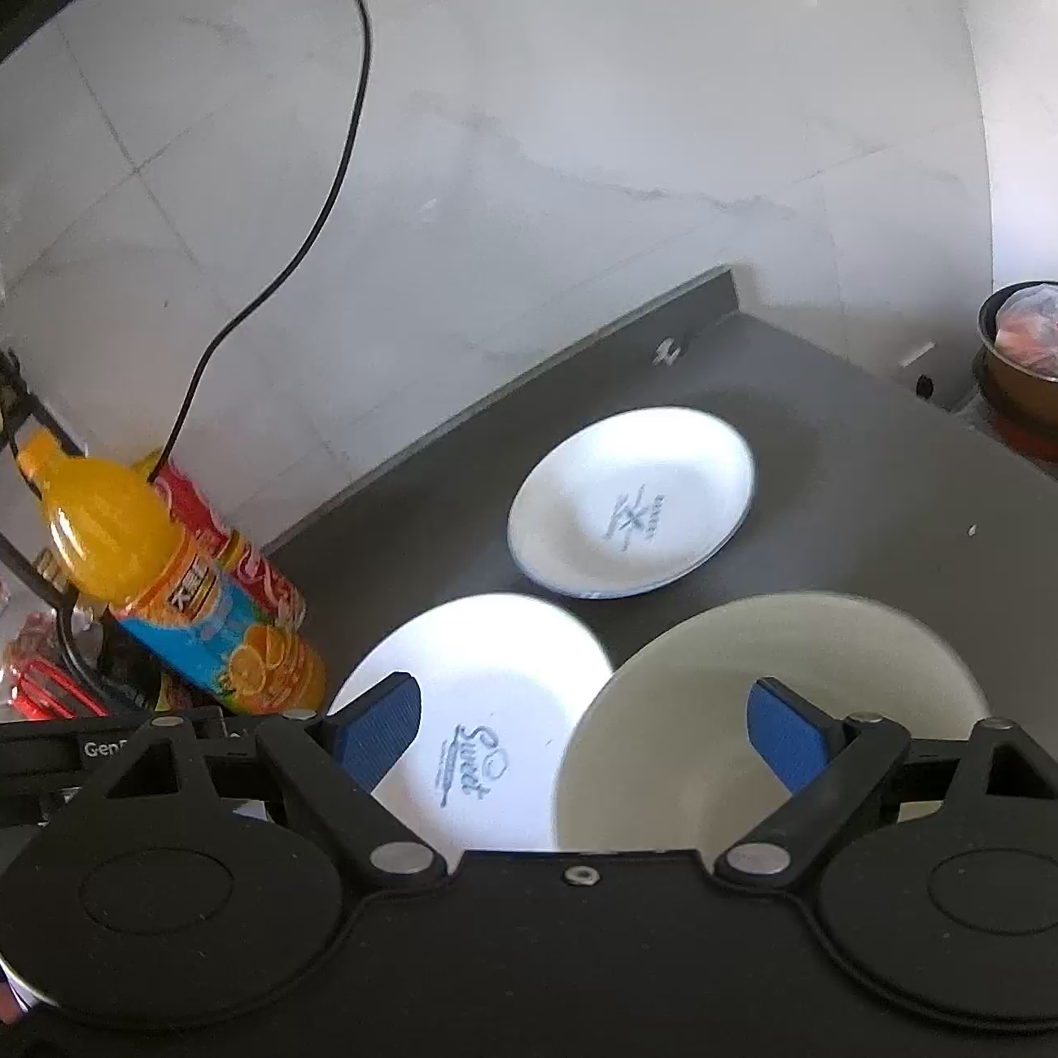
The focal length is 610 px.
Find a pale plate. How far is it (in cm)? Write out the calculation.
Position in the image: (644, 494)
Opposite edges: (516, 561), (746, 446)
Size in pixels = sqrt((746 - 516)^2 + (561 - 446)^2) = 257 px
Physical size ≈ 17.4 cm
Depth = focal length * physical size / size in pixels = 610 * 17.4 / 257 = 41.3 cm
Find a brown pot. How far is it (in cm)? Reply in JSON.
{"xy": [1055, 402], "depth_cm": 53.5}
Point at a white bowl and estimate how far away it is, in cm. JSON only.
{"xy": [662, 766], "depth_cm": 23.5}
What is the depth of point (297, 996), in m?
0.035
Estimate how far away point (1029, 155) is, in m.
0.552
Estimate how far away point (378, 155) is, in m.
0.374
